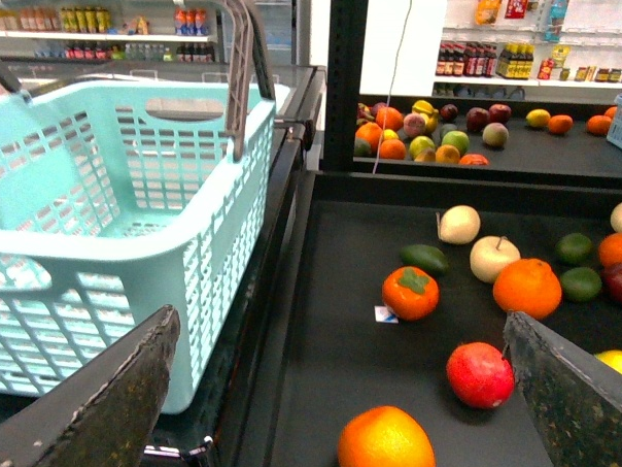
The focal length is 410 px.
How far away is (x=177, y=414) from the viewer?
12.71 inches

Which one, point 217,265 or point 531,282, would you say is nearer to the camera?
point 217,265

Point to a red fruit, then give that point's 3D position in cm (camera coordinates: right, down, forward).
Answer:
[480,374], at (20.5, 17.1, 49.8)

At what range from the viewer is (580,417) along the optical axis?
7.6cm

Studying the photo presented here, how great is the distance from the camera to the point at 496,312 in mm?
673

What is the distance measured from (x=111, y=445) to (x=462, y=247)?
32.81 inches

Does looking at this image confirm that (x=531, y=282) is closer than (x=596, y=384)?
No

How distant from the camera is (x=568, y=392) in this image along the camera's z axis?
0.079m

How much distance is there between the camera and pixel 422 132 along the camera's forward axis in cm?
141.3

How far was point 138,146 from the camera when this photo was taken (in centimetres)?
53.1

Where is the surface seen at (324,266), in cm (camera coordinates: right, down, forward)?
(2.6, 6.1, 76.8)

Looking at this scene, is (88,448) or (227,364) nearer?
(88,448)

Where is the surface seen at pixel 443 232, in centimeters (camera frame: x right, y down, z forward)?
(26.9, -0.2, 84.1)

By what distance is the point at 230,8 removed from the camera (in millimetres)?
280

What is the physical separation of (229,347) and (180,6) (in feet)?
0.932

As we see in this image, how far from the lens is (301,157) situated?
0.899 m

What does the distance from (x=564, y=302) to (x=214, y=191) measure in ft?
2.261

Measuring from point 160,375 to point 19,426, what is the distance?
0.103 feet

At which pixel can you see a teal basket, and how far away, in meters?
(109, 190), 0.547 meters
